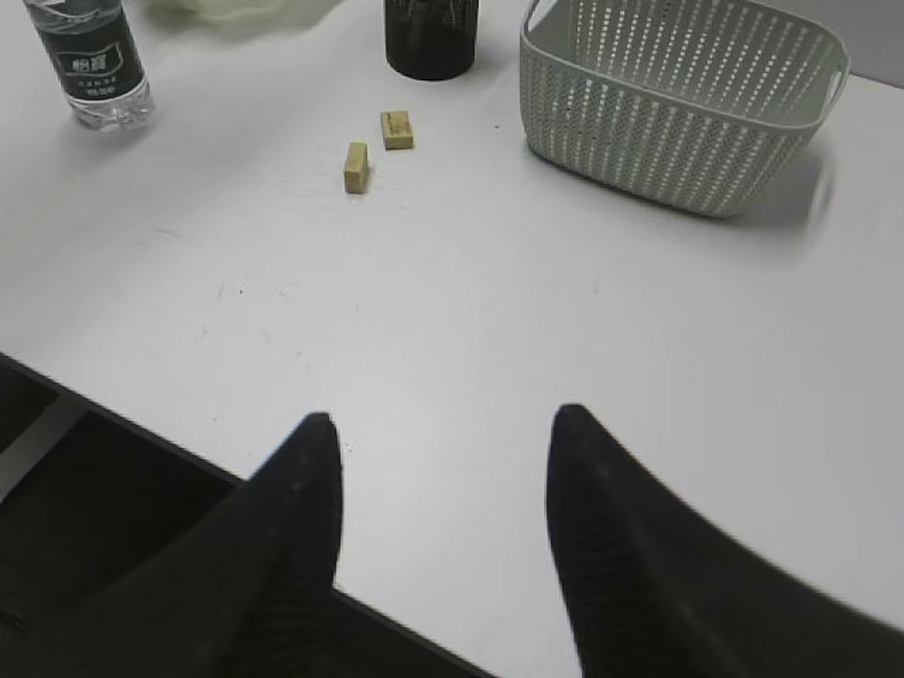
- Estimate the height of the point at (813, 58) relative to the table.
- Relative to the table, the height of the point at (813, 58) is 7.2 cm.
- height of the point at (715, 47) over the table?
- The point at (715, 47) is 5.1 cm above the table.
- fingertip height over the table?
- To bring its tips level with the table, the hand must descend 22.3 cm.
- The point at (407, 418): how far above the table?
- Relative to the table, the height of the point at (407, 418) is 0.0 cm.
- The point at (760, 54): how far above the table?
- Relative to the table, the height of the point at (760, 54) is 5.7 cm.
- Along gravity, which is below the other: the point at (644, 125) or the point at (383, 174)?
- Of the point at (644, 125) and the point at (383, 174), the point at (383, 174) is lower.
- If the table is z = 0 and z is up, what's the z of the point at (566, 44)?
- Measured up from the table, the point at (566, 44) is at 3.9 cm.
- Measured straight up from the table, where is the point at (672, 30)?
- Relative to the table, the height of the point at (672, 30) is 5.4 cm.
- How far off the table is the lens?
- The lens's height over the table is 33.3 cm.
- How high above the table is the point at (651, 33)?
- Relative to the table, the height of the point at (651, 33) is 4.7 cm.
